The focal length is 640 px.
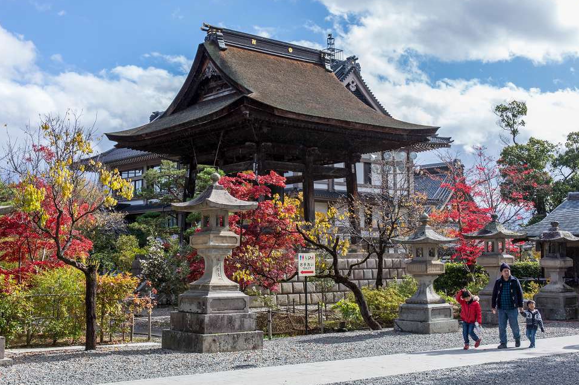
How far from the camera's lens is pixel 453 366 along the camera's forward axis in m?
9.82

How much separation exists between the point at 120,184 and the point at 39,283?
10.4 ft

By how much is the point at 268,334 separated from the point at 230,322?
3.29m

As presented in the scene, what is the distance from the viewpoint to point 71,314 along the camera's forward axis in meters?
13.6

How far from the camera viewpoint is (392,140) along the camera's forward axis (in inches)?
934

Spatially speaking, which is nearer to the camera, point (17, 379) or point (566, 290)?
point (17, 379)

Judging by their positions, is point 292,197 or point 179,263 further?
point 292,197

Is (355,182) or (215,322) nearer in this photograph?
(215,322)

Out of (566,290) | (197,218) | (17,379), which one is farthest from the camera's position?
(197,218)

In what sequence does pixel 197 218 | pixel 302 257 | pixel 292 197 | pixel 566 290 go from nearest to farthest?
pixel 302 257 < pixel 566 290 < pixel 197 218 < pixel 292 197

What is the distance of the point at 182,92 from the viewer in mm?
25018

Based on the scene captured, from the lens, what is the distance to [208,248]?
12135 mm

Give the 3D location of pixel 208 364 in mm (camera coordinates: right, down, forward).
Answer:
(-1273, 2702, 10006)

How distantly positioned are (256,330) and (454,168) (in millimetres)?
21126

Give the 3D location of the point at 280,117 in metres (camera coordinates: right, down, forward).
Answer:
(-0.29, -2.38, 20.24)

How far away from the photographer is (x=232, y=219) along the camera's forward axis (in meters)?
16.6

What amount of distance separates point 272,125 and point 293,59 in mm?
7066

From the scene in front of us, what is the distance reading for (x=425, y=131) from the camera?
2340 cm

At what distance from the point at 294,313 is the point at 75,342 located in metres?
6.20

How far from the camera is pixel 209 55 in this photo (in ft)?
77.1

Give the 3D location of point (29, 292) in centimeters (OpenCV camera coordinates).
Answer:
(-541, 209, 1329)

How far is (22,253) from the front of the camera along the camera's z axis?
1679 cm

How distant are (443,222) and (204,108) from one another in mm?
11100
